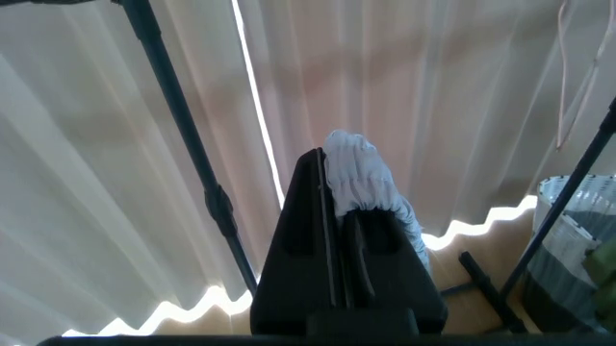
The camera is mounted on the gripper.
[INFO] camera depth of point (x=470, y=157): 986 millimeters
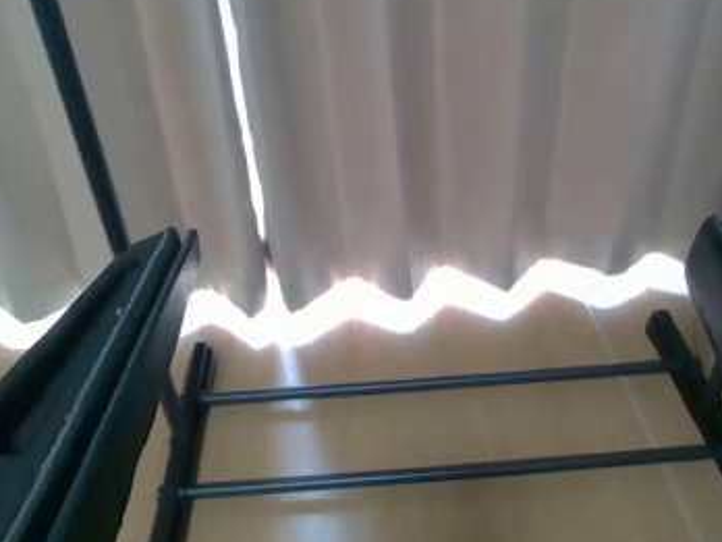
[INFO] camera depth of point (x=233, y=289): 1133 millimeters
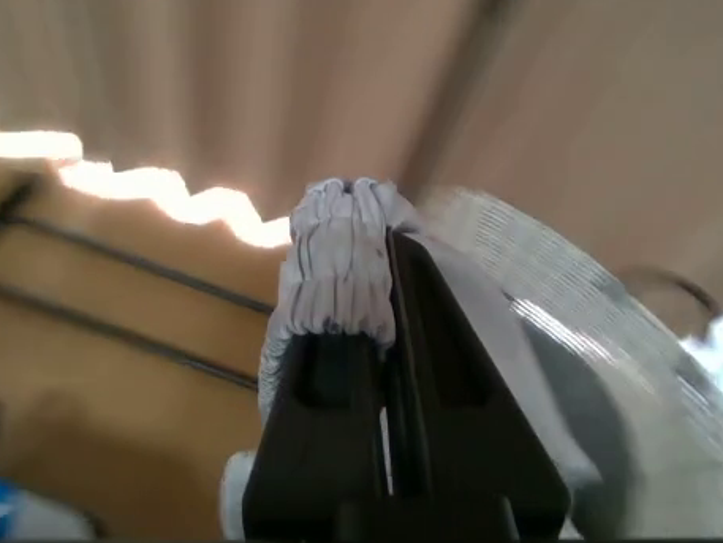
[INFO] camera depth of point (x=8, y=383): 783 millimeters
